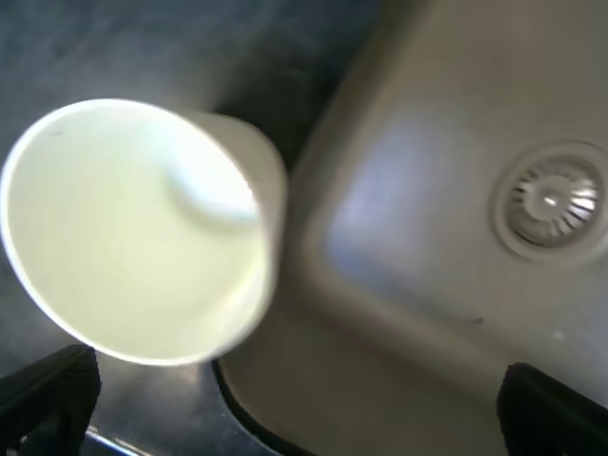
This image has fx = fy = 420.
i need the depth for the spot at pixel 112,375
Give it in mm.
Close to 231 millimeters.
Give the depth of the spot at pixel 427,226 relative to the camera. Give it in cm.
I'd say 19.0 centimeters.
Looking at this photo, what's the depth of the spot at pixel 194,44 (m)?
I'd estimate 0.173 meters.
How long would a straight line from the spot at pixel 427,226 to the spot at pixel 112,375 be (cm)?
Around 19.0 centimeters, point to point.
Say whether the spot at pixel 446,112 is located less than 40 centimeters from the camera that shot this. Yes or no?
yes
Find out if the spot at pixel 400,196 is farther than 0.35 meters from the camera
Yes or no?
no
